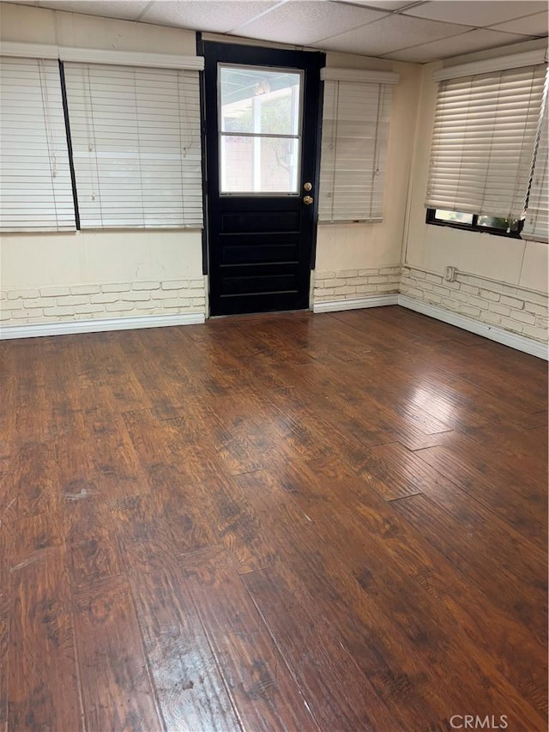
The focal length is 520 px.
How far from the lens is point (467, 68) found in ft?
13.9

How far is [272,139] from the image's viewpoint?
448 cm

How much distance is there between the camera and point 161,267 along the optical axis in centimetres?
444

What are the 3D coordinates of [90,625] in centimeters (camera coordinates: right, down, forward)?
(-57, 80, 161)

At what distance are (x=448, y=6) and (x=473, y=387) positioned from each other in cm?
231

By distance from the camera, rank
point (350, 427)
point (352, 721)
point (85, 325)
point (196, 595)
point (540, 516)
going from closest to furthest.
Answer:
1. point (352, 721)
2. point (196, 595)
3. point (540, 516)
4. point (350, 427)
5. point (85, 325)

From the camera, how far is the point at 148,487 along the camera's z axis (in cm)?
232

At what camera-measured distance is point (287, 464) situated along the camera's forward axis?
2.52 metres

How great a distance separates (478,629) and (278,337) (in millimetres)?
2969

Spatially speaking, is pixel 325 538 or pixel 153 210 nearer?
pixel 325 538

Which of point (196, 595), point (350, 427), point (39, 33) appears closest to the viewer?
point (196, 595)

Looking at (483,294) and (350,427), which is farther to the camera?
(483,294)

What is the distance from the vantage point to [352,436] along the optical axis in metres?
2.79

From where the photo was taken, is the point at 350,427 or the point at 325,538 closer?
the point at 325,538

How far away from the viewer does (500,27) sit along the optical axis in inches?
137

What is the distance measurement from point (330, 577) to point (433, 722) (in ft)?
1.83

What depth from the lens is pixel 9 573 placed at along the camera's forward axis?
5.93 ft

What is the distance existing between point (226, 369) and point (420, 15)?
2.56 metres

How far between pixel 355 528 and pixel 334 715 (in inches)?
30.8

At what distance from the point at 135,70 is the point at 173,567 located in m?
3.60

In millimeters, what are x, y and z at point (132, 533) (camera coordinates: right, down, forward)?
(-549, 647, 2029)

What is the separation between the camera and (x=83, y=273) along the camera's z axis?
420cm

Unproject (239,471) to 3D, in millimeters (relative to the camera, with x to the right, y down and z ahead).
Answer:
(-163, 494, 2455)
